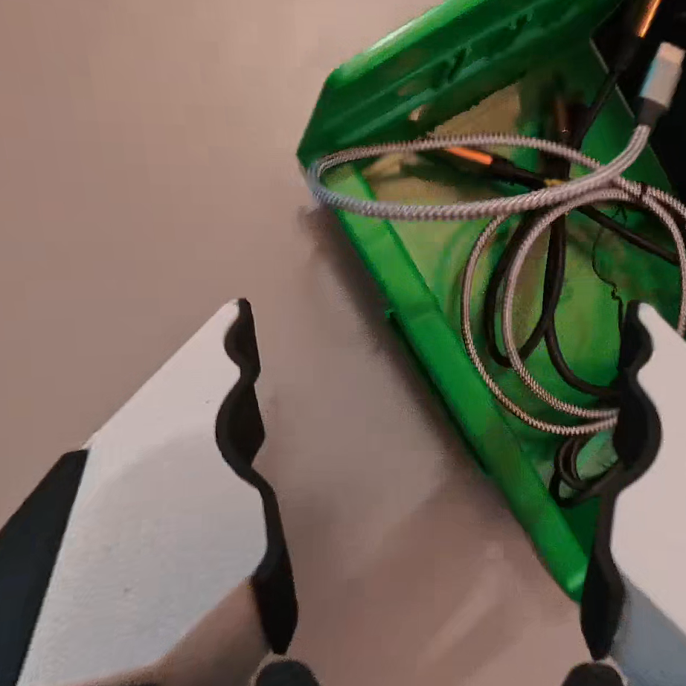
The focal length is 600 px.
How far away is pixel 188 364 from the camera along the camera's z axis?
0.111 m

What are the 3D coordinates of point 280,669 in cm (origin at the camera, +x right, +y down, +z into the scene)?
(-0.5, 3.3, 6.1)

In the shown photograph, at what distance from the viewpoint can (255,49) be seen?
0.255 meters

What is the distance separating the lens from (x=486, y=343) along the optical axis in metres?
0.268

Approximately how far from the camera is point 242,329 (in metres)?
0.126

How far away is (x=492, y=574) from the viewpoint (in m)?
0.286

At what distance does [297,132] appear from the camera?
10.21 inches

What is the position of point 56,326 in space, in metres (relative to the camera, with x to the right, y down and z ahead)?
(-0.110, -0.006, 0.265)

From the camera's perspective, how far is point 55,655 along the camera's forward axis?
0.219 feet

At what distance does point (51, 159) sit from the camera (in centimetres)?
25.8

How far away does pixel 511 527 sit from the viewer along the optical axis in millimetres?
284
